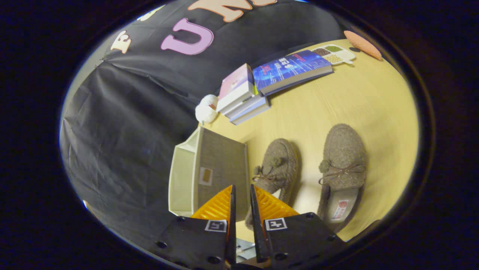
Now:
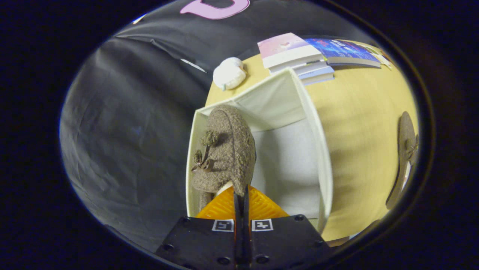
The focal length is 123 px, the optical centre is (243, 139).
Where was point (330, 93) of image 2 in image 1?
[263, 122]
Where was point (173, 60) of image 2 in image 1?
[168, 95]
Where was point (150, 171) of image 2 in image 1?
[156, 182]
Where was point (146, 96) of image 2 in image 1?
[151, 127]
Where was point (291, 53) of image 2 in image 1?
[231, 96]
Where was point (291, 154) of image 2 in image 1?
hidden
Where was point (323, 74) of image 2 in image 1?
[258, 107]
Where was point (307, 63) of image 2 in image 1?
[242, 101]
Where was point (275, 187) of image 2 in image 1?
hidden
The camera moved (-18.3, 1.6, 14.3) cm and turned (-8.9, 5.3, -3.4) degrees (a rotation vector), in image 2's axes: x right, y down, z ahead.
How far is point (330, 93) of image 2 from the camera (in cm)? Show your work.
Same point in image 1: (263, 122)
Lens distortion: too large to triangulate
Depth ~ 22.6 cm
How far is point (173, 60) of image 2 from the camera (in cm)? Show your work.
Same point in image 1: (168, 95)
Lens distortion: too large to triangulate
Depth ~ 48.9 cm
